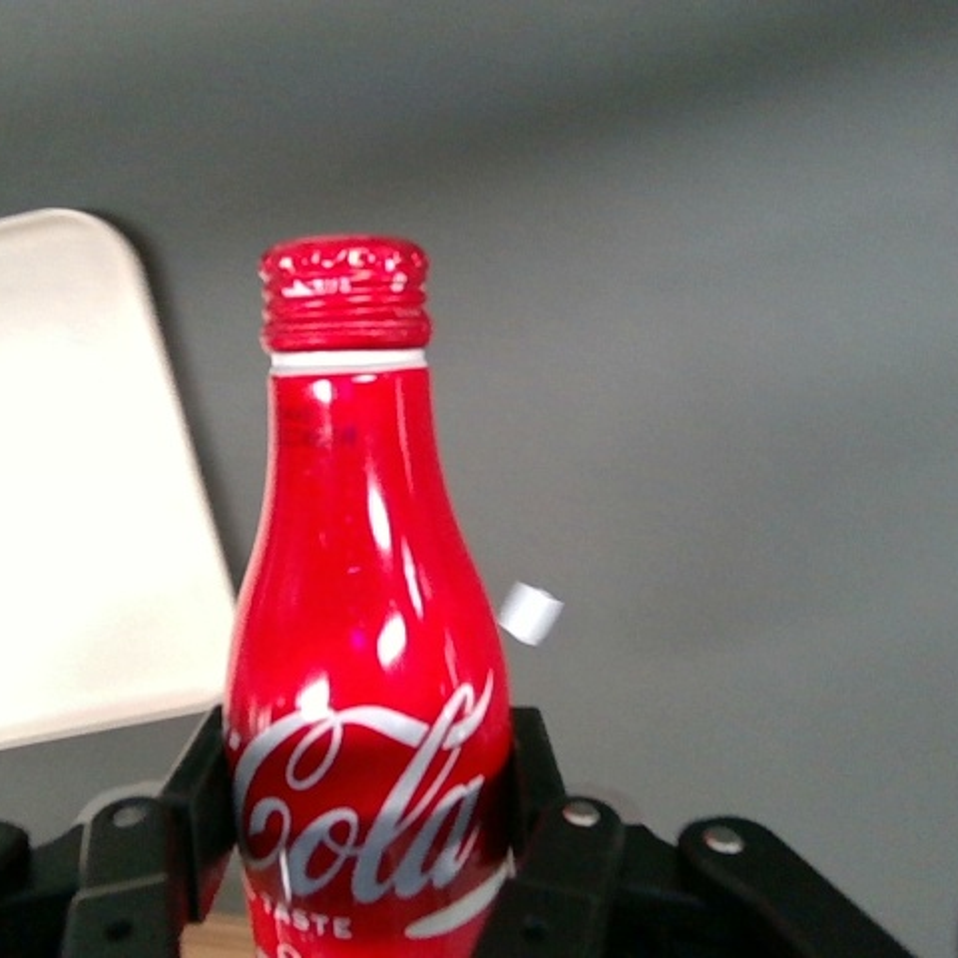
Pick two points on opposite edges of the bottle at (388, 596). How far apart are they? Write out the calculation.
Physical span ≈ 4.0 cm
Opposite edges: (240, 596), (485, 596)
Apparent span = 485 - 240 = 245 px
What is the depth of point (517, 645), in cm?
42.5
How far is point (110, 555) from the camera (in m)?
0.407
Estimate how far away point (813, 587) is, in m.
0.420
